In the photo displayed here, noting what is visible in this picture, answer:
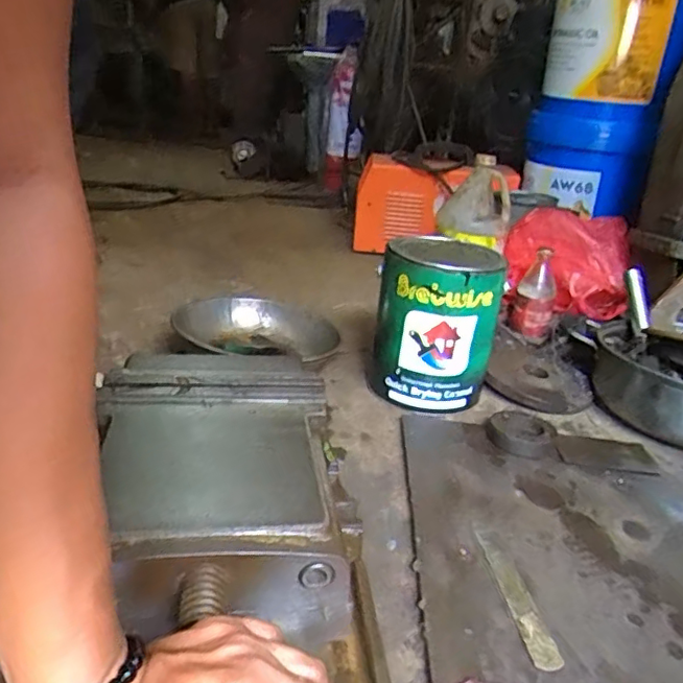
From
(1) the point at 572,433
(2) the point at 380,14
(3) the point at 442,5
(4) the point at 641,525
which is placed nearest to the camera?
(4) the point at 641,525

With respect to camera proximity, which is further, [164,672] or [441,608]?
[441,608]

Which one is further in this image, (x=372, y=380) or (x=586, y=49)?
(x=586, y=49)

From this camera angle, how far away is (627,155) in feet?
5.024

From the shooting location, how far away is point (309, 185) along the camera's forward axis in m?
2.898

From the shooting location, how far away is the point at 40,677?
0.250 meters

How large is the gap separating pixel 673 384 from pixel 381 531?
1.429 feet

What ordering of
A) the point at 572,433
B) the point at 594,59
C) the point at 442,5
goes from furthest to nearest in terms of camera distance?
the point at 442,5, the point at 594,59, the point at 572,433

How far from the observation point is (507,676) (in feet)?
1.479

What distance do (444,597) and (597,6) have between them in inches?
65.12

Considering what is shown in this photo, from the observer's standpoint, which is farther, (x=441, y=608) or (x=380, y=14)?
(x=380, y=14)

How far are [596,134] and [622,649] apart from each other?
1.513 m

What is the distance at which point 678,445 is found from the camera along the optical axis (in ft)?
2.621

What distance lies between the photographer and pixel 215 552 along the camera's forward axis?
38.7 centimetres

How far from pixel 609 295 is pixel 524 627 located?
0.878 metres

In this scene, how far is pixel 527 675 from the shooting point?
0.455 meters

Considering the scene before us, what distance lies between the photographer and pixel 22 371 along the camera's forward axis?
229 mm

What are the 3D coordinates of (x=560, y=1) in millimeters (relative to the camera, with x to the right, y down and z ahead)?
(608, -945, 1722)

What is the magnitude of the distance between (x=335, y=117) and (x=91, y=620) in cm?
278.4

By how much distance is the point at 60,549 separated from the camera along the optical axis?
0.806ft

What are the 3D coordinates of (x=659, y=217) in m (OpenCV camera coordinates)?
(0.627, -0.244, 1.222)

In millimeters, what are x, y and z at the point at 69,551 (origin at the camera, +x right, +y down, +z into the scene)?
(-109, 84, 248)

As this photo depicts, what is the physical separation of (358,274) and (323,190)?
117.4 cm
